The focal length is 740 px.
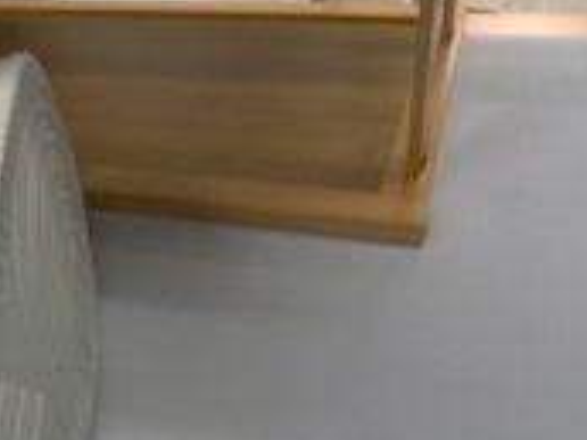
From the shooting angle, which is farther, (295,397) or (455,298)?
(455,298)

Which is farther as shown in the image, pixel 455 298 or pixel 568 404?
pixel 455 298

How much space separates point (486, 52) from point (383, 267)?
0.648 ft

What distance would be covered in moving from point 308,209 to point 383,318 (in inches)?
2.46

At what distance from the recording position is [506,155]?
0.359 meters

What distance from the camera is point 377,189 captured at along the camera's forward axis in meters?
0.332

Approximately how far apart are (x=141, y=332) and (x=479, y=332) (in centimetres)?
12.4

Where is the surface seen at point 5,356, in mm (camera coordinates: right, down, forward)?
(-65, 31, 161)

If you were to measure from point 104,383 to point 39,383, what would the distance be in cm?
7.5

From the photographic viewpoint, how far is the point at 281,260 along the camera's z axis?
0.303 m

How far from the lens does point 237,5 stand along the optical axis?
503 mm

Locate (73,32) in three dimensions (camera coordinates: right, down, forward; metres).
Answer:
(-0.146, -0.123, 0.489)

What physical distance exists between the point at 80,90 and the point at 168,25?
93 millimetres

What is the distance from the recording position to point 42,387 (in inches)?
7.17

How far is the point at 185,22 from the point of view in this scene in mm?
492

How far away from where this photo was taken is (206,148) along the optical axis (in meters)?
0.367

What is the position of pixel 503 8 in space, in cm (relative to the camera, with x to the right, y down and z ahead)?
(55.9, -56.5, 212.0)

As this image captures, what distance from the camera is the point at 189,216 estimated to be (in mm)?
329

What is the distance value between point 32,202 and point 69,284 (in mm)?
39

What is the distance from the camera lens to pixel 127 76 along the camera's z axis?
43.5 cm

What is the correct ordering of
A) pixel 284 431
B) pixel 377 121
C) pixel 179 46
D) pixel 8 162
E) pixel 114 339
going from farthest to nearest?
1. pixel 179 46
2. pixel 377 121
3. pixel 114 339
4. pixel 284 431
5. pixel 8 162

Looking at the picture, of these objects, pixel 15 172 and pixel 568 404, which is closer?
pixel 15 172

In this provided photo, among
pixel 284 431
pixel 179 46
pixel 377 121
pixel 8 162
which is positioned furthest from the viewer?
pixel 179 46
